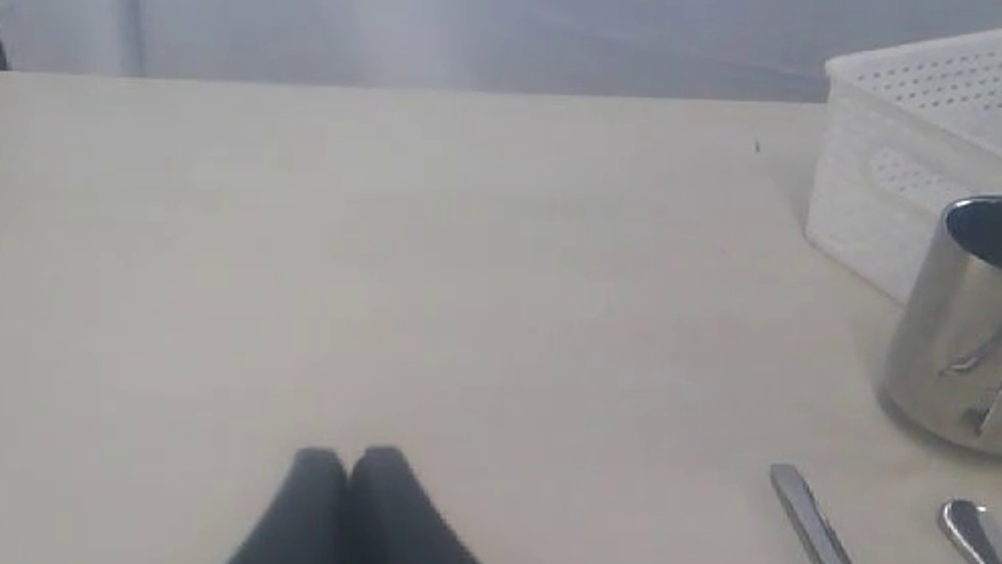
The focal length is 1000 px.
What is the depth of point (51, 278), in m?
0.478
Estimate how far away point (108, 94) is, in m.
0.667
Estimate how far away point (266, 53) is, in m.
0.949
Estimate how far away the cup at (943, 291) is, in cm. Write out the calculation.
Actual size ≈ 8.7 cm
Edge pixels: (943, 209), (943, 441)
Apparent size = 441 − 209 = 232 px
Depth = focal length × actual size ÷ apparent size = 1000 × 8.7 ÷ 232 = 37.5 cm
